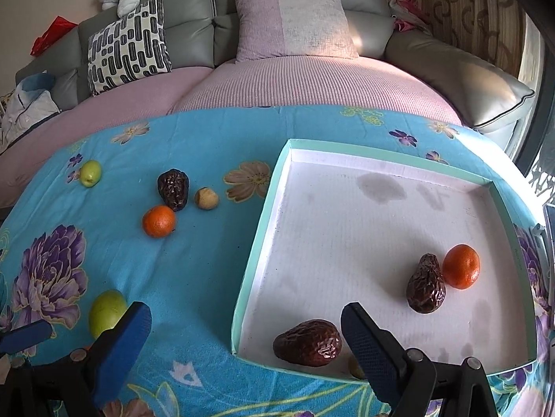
[INFO] dist the orange located at (159, 221) to the nut located at (207, 198): 55 mm
[INFO] deeper object, the nut located at (207, 198) vs the floral cloth located at (194, 411): The nut
[INFO] the orange located at (159, 221) breadth: 35 mm
